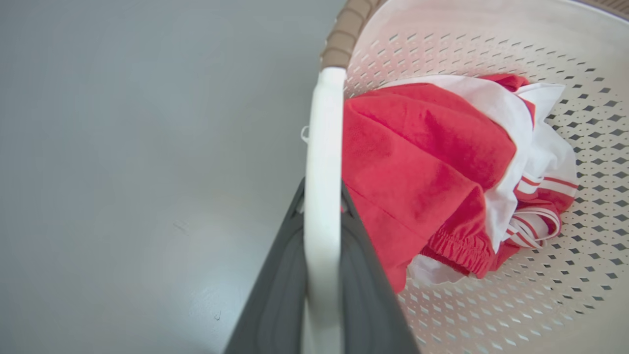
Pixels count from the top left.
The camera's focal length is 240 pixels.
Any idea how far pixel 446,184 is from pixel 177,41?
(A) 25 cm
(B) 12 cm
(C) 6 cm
(A)
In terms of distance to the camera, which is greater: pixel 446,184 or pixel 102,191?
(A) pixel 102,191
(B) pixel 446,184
(A)
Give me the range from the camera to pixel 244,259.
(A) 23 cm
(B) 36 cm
(A)
